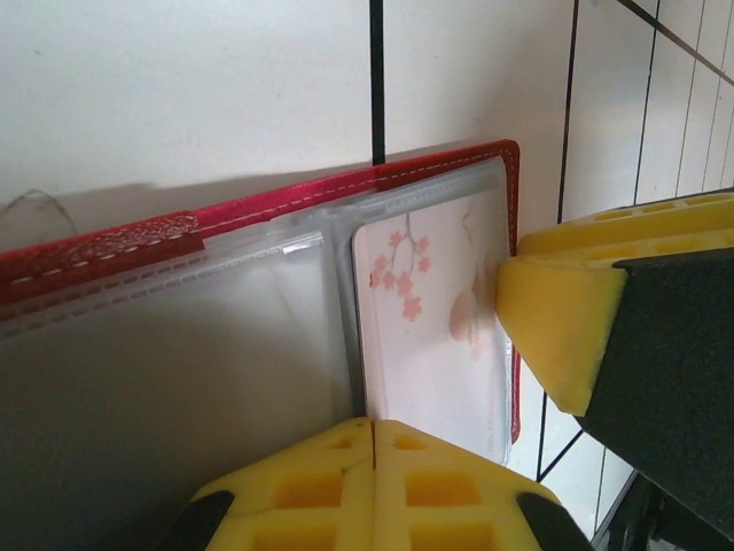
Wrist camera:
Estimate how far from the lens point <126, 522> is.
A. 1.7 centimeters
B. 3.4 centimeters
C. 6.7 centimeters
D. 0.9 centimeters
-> C
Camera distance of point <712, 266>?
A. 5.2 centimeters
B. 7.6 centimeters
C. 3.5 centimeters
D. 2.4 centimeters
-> B
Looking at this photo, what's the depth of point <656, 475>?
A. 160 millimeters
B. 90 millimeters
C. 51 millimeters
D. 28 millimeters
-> B
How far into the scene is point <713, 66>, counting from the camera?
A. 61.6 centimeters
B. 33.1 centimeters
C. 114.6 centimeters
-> B
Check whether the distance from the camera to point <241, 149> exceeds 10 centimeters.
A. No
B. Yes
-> A
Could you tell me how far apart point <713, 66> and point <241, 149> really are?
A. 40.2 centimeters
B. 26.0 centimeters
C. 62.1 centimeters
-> A
